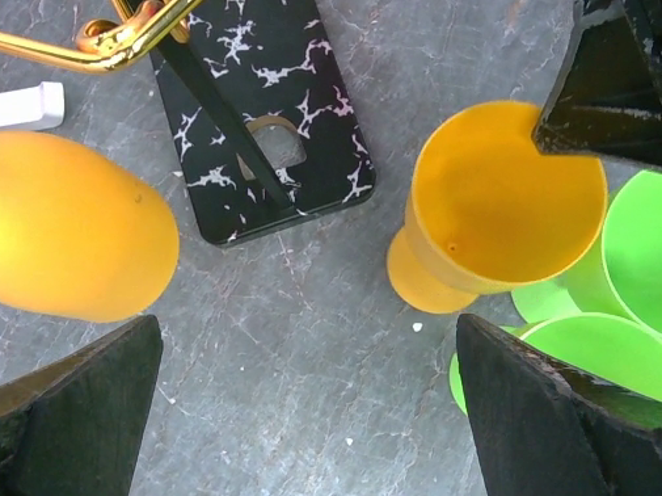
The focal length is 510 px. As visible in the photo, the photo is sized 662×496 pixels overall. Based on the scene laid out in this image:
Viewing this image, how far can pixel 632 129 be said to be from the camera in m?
0.19

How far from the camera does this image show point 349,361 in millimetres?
381

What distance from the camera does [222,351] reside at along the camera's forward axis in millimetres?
390

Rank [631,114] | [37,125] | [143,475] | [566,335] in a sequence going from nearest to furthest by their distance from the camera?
[631,114], [566,335], [143,475], [37,125]

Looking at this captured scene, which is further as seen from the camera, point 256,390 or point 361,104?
point 361,104

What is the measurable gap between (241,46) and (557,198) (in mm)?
273

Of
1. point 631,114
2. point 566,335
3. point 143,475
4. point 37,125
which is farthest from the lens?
point 37,125

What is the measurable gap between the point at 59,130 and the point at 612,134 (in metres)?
0.41

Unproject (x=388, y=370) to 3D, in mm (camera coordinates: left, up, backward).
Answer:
(-42, -91, -378)

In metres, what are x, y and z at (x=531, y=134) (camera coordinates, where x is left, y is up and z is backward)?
(-0.093, 0.053, -0.241)

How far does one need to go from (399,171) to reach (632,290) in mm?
178

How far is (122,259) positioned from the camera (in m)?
0.21

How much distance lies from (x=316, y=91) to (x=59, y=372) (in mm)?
331

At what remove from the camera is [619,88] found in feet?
0.61

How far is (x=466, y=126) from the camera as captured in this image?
0.24 meters

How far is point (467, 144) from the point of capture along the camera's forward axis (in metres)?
0.26

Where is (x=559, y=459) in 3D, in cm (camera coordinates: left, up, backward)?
(-3.9, -3.6, -8.7)

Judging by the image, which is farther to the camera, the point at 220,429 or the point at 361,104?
the point at 361,104

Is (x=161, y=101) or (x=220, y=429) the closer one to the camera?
(x=220, y=429)

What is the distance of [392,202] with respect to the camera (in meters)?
0.40

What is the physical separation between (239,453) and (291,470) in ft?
0.14

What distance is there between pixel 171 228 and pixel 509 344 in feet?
0.61

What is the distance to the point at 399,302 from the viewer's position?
384 millimetres
